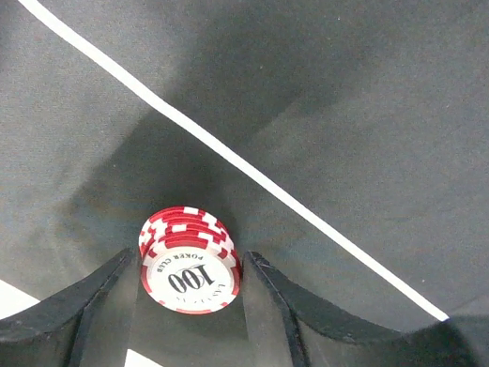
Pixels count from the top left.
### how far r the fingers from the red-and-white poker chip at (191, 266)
1.0 cm.

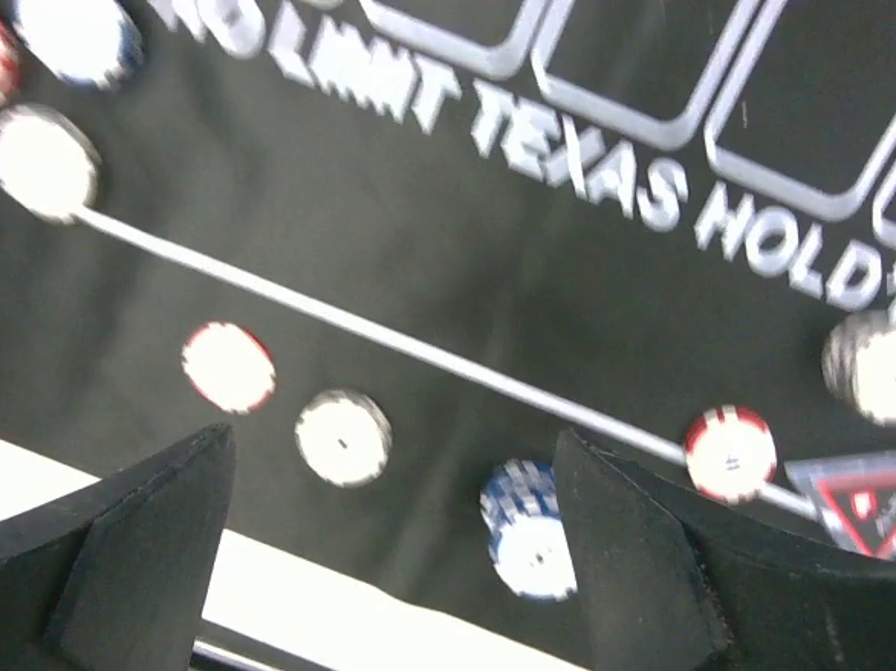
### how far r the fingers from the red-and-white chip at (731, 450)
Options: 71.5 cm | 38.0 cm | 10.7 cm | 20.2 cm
20.2 cm

